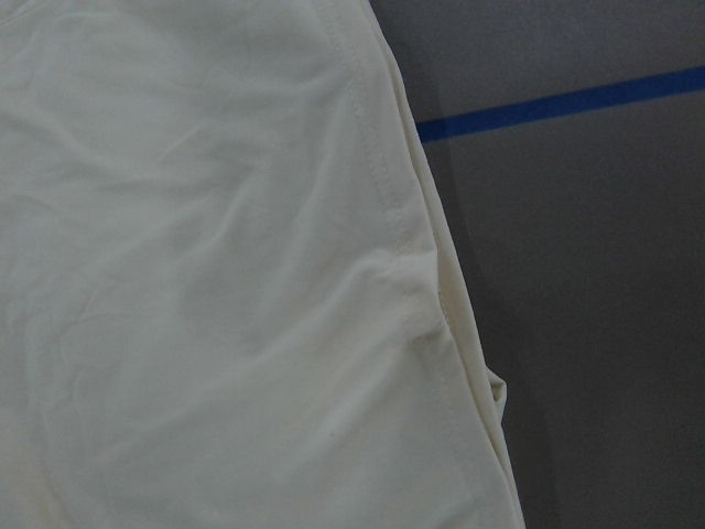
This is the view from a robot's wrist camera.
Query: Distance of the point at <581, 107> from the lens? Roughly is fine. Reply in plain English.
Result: The point at <581, 107> sits 0.23m from the camera.
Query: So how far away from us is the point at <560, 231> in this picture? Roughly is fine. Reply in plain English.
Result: The range from the camera to the point at <560, 231> is 0.23m.
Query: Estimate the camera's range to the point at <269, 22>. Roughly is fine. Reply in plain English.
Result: In this image, the depth of the point at <269, 22> is roughly 0.25m.
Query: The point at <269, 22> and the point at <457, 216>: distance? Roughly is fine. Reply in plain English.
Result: The straight-line distance between the point at <269, 22> and the point at <457, 216> is 0.13m.
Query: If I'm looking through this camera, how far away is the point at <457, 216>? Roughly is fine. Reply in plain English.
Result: The camera's distance to the point at <457, 216> comes out to 0.24m.
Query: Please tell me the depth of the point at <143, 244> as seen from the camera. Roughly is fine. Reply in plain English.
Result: By my estimate, the point at <143, 244> is 0.27m from the camera.
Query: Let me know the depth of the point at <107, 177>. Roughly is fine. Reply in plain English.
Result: The camera sees the point at <107, 177> at a depth of 0.27m.
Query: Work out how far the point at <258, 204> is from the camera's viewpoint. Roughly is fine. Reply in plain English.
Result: In camera coordinates, the point at <258, 204> has a depth of 0.26m.
